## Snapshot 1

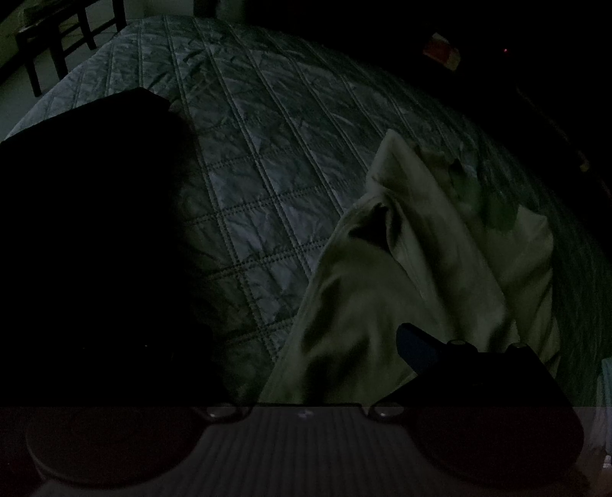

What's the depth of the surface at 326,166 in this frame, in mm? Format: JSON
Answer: {"answer_mm": 275}
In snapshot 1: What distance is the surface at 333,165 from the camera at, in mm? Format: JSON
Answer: {"answer_mm": 277}
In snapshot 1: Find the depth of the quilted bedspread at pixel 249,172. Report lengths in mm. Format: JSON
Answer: {"answer_mm": 257}
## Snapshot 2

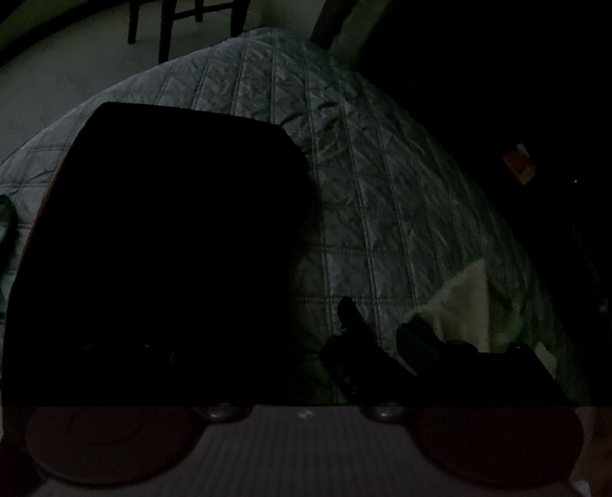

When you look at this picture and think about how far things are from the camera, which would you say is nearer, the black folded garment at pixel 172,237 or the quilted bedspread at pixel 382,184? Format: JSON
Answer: {"answer": "black folded garment"}
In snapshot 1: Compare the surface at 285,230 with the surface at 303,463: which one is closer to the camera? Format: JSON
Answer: {"answer": "surface at 303,463"}
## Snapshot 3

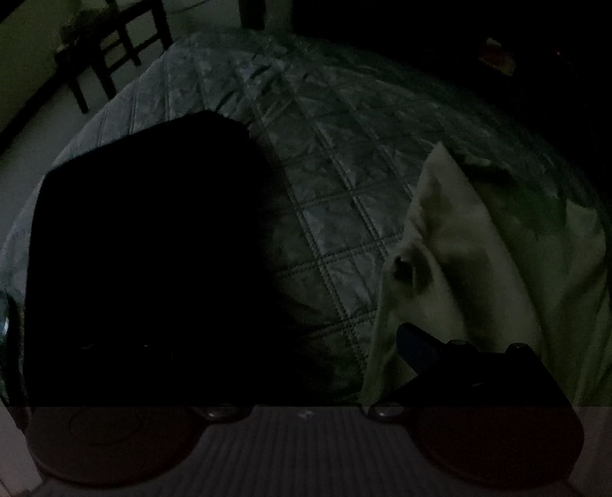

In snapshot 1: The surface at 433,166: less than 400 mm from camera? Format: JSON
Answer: {"answer": true}
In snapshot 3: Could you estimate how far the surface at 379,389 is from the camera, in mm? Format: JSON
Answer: {"answer_mm": 181}
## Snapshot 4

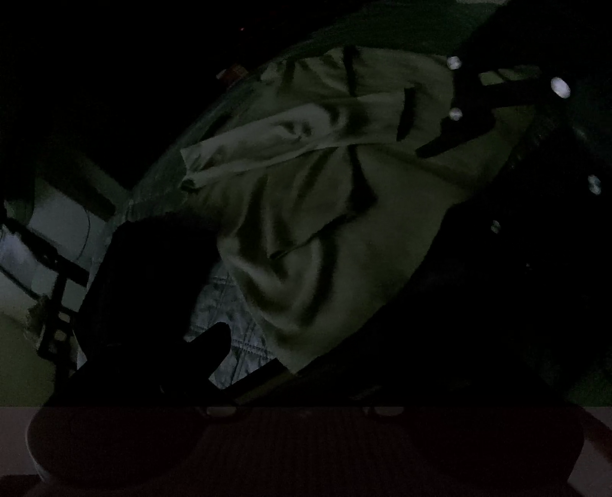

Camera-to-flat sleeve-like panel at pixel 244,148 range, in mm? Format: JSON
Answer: {"answer_mm": 349}
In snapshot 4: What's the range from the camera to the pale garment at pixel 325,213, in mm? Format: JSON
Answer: {"answer_mm": 211}
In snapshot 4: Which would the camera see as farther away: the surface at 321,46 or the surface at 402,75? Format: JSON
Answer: {"answer": "surface at 321,46"}
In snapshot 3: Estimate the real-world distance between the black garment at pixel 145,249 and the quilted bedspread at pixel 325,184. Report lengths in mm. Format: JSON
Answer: {"answer_mm": 163}
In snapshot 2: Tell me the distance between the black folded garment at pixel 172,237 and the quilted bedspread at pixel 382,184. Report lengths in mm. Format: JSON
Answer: {"answer_mm": 253}
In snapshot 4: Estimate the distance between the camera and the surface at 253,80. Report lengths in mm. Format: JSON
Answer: {"answer_mm": 527}
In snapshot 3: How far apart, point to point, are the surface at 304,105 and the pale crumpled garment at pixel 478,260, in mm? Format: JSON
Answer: {"answer_mm": 242}
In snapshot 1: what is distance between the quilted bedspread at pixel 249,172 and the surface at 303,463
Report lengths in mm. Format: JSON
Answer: {"answer_mm": 247}
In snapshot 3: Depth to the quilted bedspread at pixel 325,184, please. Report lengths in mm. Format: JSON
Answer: {"answer_mm": 250}
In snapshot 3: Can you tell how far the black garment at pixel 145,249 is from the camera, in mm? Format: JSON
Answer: {"answer_mm": 205}
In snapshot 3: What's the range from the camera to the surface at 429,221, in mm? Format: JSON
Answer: {"answer_mm": 227}
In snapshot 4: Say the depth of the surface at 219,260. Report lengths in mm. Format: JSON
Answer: {"answer_mm": 277}
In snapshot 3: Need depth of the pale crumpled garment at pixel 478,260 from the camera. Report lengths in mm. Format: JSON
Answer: {"answer_mm": 208}
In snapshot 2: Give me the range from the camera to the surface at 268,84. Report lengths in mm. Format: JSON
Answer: {"answer_mm": 360}
